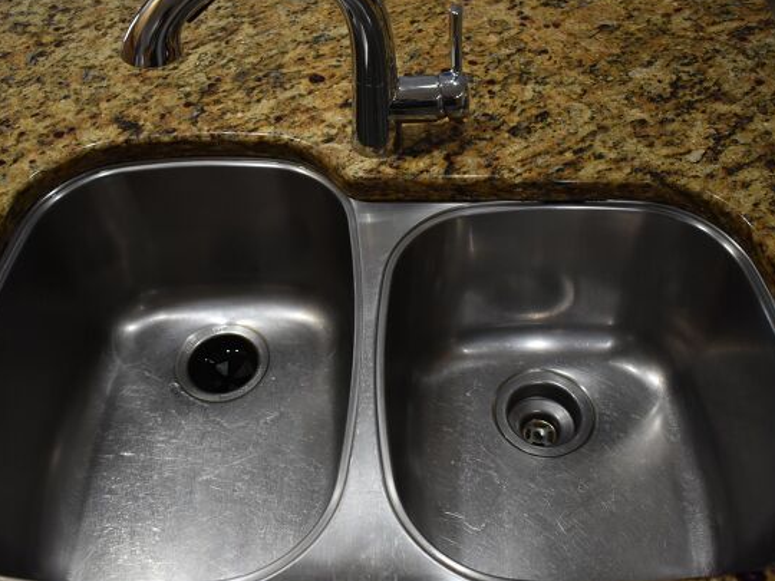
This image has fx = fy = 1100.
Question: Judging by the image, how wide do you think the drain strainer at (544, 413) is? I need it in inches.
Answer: 3.9 inches

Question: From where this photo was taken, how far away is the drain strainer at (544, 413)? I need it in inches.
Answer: 43.0 inches

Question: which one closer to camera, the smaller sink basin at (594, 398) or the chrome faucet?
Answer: the chrome faucet

